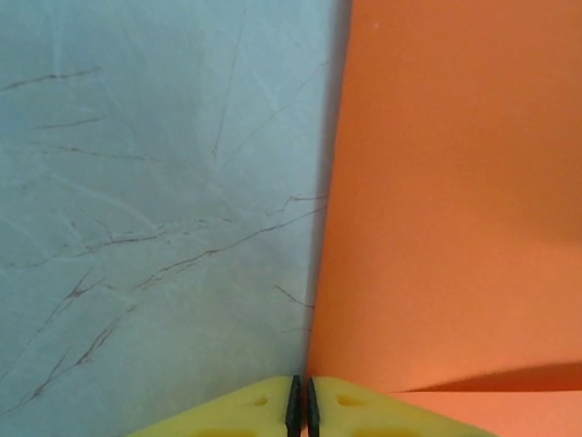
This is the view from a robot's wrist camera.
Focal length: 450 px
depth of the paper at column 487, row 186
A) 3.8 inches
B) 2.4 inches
A
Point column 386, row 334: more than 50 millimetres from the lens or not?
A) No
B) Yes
B
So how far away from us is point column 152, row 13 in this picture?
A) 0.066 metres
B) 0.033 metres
A
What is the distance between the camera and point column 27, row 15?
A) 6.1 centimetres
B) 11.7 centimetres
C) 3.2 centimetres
A
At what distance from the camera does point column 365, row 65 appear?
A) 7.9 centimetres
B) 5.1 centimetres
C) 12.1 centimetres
A
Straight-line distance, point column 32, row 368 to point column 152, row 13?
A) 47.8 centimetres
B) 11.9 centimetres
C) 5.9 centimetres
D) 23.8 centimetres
C
